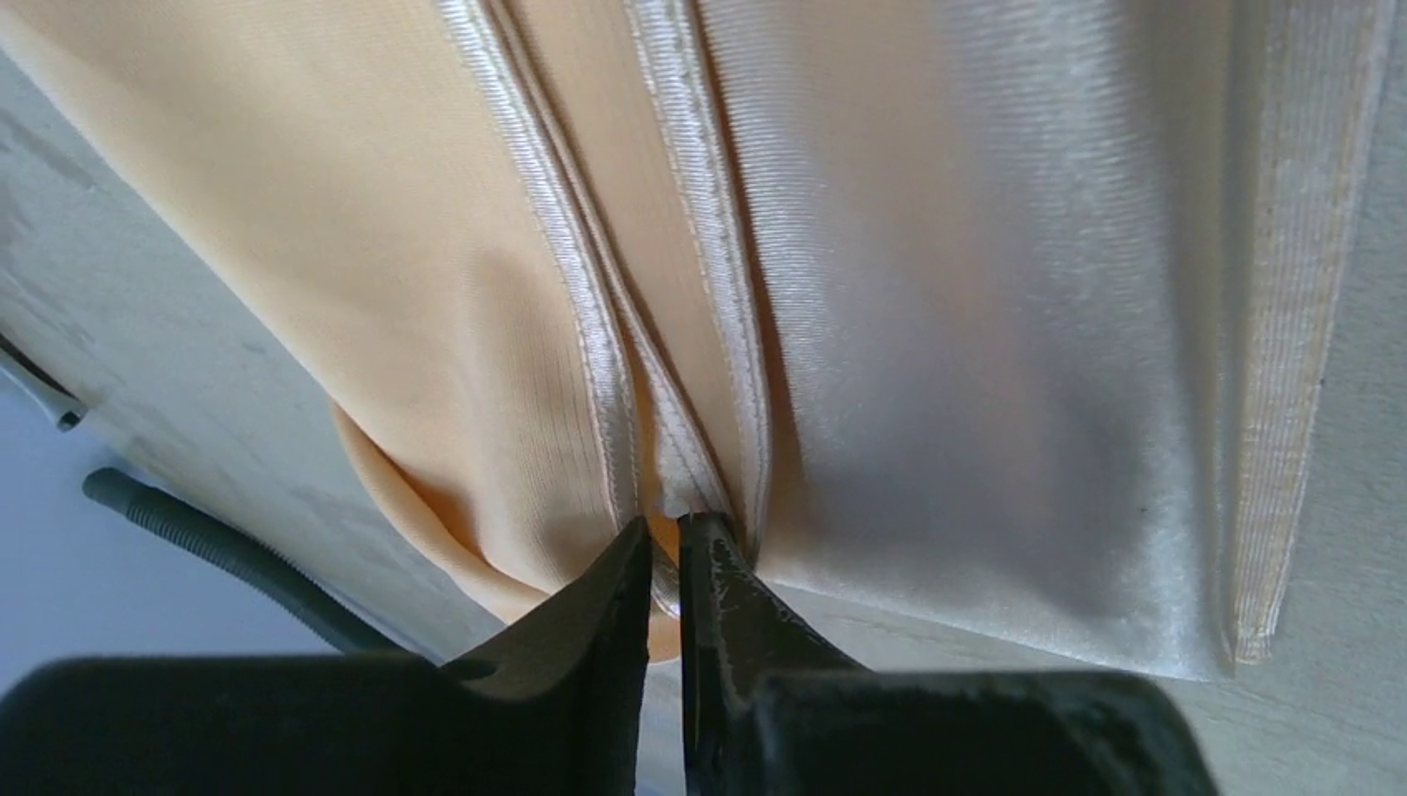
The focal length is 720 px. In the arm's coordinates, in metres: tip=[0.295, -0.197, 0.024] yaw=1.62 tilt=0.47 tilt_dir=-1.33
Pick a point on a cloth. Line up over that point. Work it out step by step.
Cloth: at (861, 274)
Where the gripper would land: (691, 500)
Offset right in the image ≈ 0.025 m
Offset up in the image ≈ 0.072 m
Image right, in the arm's axes = (cos(yaw), sin(yaw)) = (cos(1.62), sin(1.62)) = (-0.049, 0.999)
Image up, in the arm's axes = (-sin(yaw), cos(yaw)) = (-0.999, -0.049)
Move = offset right × image right + offset up × image up = 0.025 × (-0.049, 0.999) + 0.072 × (-0.999, -0.049) = (-0.073, 0.021) m
Target = tip + move = (0.295, -0.197) + (-0.073, 0.021) = (0.222, -0.176) m
Length of the move = √((-0.073)² + 0.021²) = 0.076 m
Lined up before the move (within 0.02 m)? 0.076 ≥ 0.02, so no
